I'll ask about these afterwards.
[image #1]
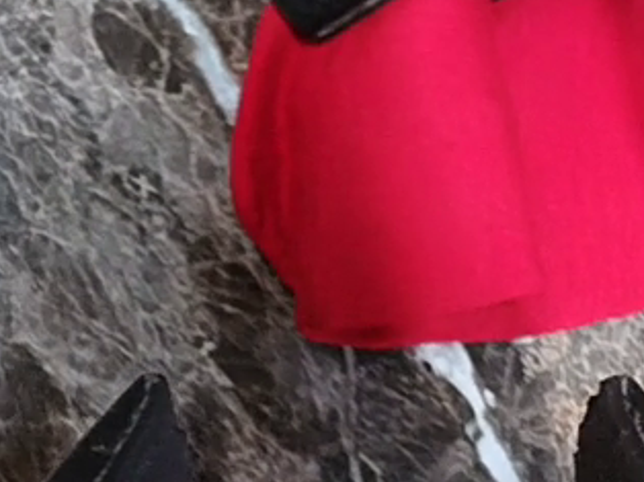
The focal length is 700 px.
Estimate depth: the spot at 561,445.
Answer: 14.6 centimeters
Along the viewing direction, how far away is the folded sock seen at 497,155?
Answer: 10.1 centimeters
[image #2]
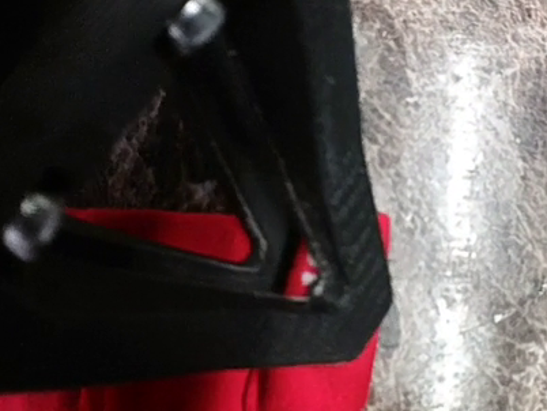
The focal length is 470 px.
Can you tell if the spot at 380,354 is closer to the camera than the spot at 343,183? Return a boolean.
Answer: false
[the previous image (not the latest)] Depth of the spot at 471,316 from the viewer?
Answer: 13.1 centimeters
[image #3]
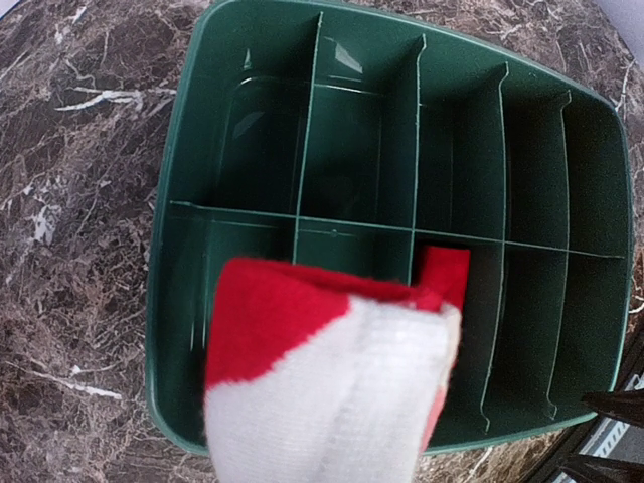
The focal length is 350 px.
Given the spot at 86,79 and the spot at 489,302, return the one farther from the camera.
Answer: the spot at 86,79
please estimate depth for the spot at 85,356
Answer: 20.9 centimeters
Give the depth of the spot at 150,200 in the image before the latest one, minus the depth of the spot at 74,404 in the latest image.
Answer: -9.7 centimeters
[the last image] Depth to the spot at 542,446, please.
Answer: 5.6 centimeters
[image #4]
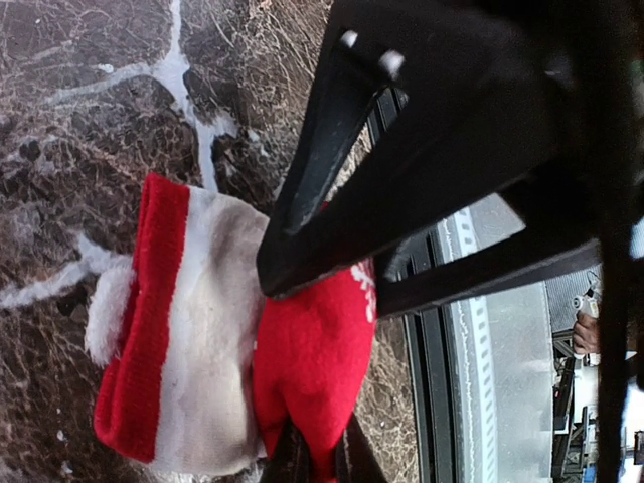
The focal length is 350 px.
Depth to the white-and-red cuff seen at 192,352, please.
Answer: 8.0 centimeters
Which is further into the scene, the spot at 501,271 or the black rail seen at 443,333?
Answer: the black rail seen at 443,333
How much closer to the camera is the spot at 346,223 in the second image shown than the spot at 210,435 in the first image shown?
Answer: 4.9 centimeters
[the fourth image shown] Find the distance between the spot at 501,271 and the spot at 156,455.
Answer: 8.9 centimeters
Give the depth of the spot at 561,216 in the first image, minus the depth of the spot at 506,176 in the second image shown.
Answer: 3.8 centimeters
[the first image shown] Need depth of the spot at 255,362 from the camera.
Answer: 11.9 centimeters
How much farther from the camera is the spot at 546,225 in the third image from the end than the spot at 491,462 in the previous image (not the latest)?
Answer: 2.4 centimeters
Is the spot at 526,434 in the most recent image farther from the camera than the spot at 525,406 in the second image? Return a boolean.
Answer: true
